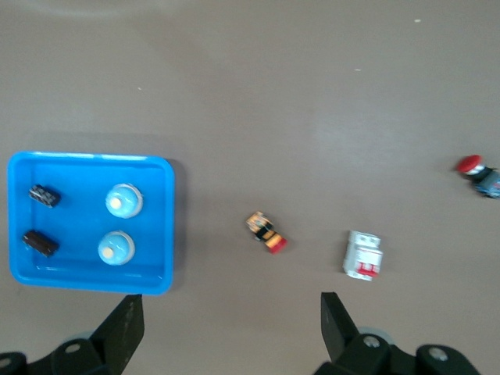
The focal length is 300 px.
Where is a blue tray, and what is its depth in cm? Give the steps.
Location: (83, 177)
Edges: (87, 289), (93, 154)
Size in the image = √((93 - 87)² + (289 - 154)²) = 135 px
True size ≈ 26.1 cm
Depth = focal length · true size / size in the image = 300 · 26.1 / 135 = 58.0 cm
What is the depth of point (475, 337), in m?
0.555
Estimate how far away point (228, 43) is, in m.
0.551
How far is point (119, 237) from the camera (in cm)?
57.7
